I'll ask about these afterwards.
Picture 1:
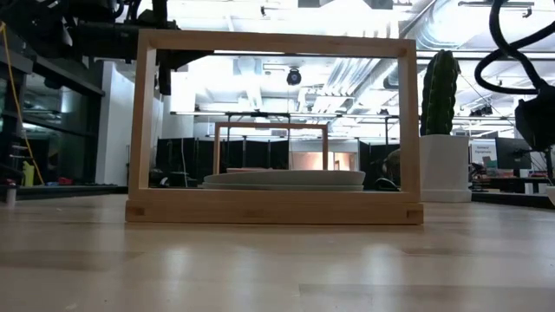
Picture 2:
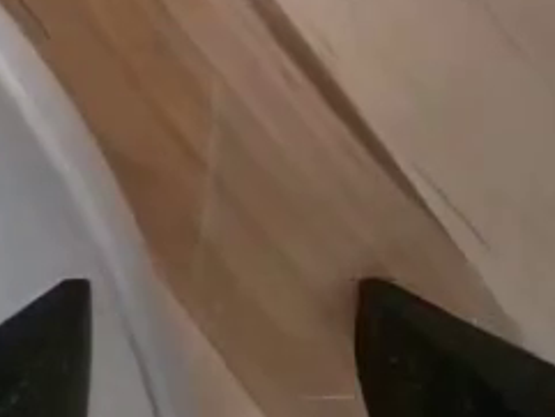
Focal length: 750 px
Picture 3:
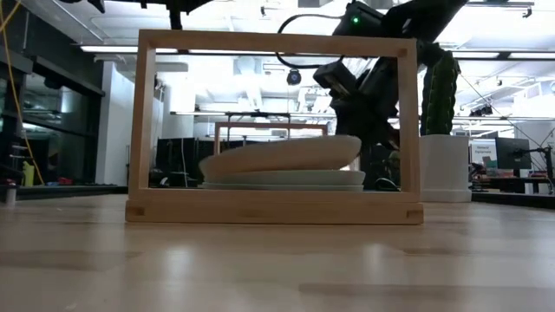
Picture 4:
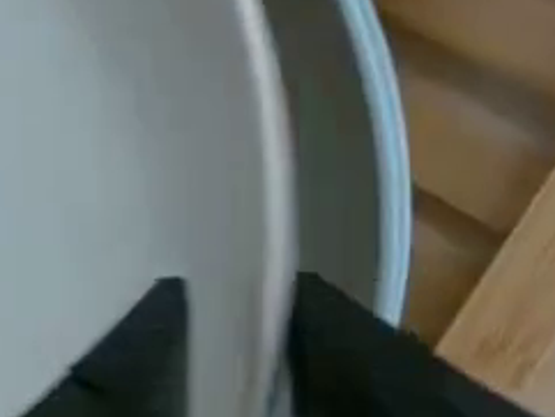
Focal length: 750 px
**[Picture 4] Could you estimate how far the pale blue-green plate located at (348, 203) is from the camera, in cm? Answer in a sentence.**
Measured from the camera, the pale blue-green plate located at (348, 203) is 15.9 centimetres away.

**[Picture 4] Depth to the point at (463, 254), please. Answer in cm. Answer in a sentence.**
In camera coordinates, the point at (463, 254) has a depth of 15.7 centimetres.

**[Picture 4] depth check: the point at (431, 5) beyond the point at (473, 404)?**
Yep

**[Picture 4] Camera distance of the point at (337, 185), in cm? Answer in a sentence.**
Seen from the camera, the point at (337, 185) lies at a depth of 15.9 centimetres.

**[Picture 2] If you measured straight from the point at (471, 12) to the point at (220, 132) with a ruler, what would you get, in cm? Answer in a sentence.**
The distance separating the point at (471, 12) and the point at (220, 132) is roughly 3.6 centimetres.

